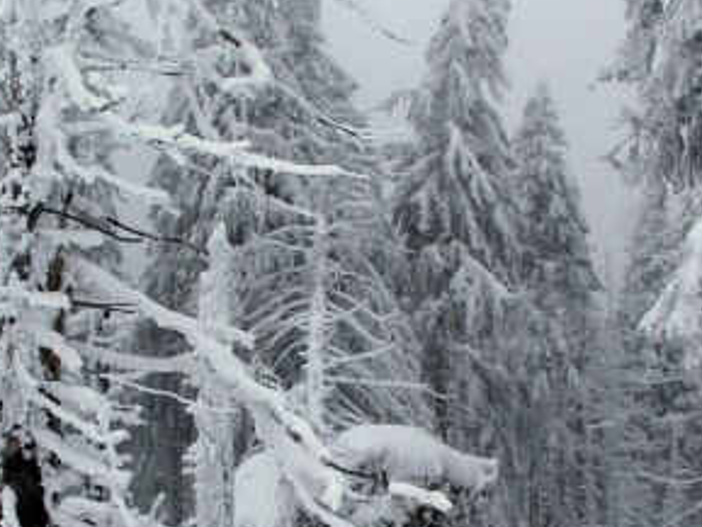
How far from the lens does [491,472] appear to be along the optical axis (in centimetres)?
1822

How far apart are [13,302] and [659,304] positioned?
5997mm

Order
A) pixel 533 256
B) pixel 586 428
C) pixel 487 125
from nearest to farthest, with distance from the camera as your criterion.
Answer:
pixel 487 125
pixel 533 256
pixel 586 428

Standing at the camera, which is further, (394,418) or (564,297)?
(564,297)

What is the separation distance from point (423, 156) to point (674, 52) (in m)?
12.5

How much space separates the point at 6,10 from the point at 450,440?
22449mm

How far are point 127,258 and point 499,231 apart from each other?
1134 centimetres

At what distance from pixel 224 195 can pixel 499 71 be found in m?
8.89

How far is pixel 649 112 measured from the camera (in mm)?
14623

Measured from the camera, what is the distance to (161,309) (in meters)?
6.81

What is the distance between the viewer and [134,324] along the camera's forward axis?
23814 mm

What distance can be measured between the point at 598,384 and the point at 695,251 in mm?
40671

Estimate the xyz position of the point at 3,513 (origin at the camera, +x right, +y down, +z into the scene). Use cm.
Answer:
(-213, 153, 645)

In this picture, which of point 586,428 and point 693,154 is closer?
point 693,154

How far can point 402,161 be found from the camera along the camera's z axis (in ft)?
92.8

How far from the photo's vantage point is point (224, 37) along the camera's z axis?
724 centimetres

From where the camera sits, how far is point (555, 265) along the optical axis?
103 ft

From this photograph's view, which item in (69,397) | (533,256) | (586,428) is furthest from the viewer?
(586,428)

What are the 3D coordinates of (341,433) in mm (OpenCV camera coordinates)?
(-168, 2901, 18138)

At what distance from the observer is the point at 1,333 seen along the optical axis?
22.2ft

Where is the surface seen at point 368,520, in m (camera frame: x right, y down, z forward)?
(0.27, 4.13, 16.95)

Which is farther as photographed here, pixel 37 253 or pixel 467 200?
pixel 467 200

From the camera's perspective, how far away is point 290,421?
609 cm
